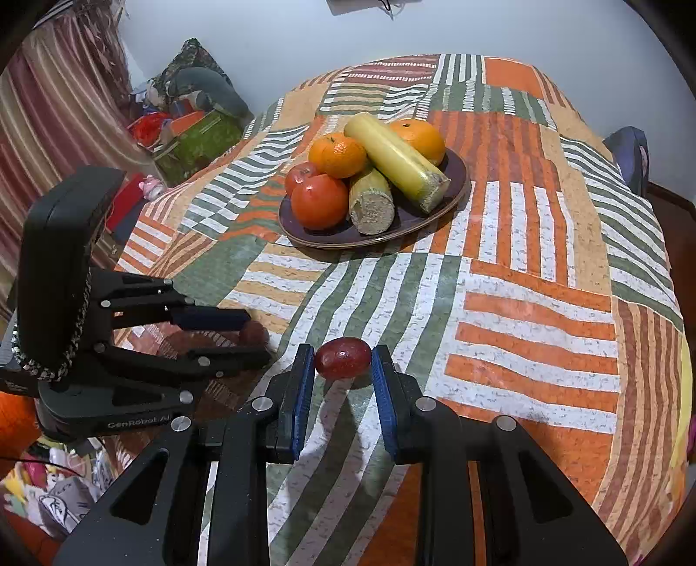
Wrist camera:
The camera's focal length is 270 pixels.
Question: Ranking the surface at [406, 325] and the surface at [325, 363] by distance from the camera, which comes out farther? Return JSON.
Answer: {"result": "surface at [406, 325]"}

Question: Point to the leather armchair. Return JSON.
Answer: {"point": null}

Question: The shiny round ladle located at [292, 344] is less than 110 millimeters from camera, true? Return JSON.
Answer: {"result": null}

